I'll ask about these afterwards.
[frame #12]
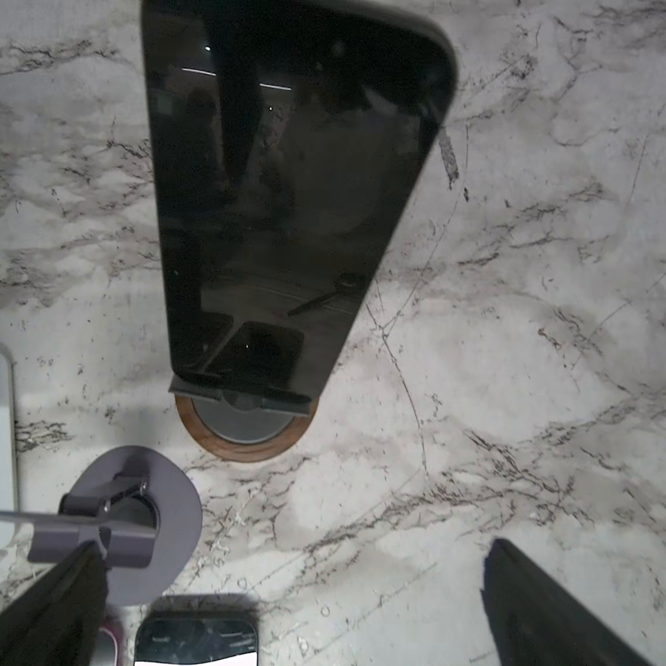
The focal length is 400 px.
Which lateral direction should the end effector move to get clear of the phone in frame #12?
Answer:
Right.
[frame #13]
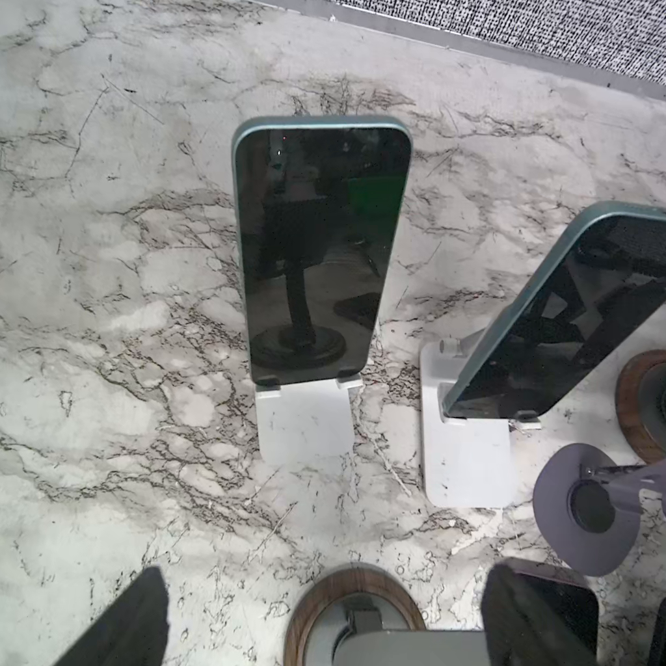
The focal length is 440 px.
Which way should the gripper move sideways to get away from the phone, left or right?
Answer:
Left.
